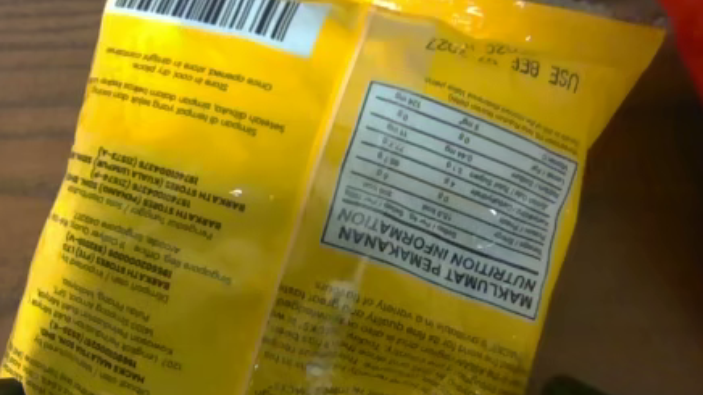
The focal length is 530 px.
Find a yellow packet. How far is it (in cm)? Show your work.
Location: (307, 236)
Edges: (61, 193), (540, 330)
Size in the image = √((540 - 61)² + (330 - 193)²) = 498 px
Physical size ≈ 8.6 cm
Distance = focal length · physical size / size in the image = 530 · 8.6 / 498 = 9.2 cm
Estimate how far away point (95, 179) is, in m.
0.090
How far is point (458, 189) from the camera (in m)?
0.087
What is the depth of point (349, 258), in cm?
8.5
